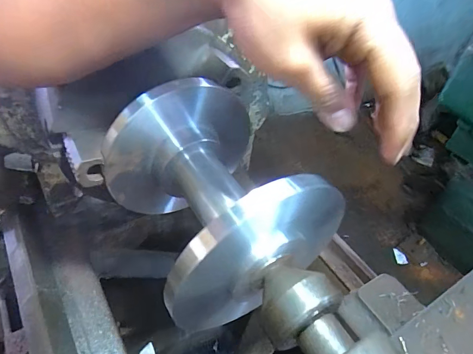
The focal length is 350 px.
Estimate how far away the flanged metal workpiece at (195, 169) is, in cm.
30.9
